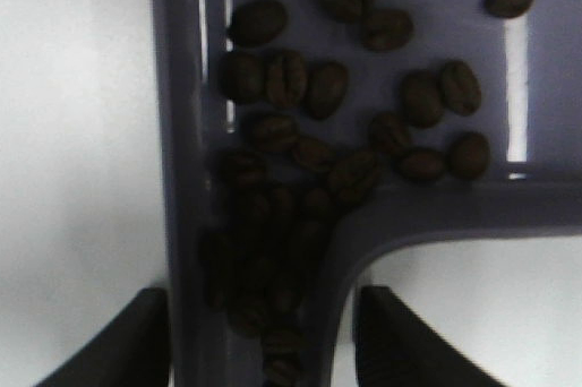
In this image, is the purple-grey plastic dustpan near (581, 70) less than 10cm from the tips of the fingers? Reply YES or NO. YES
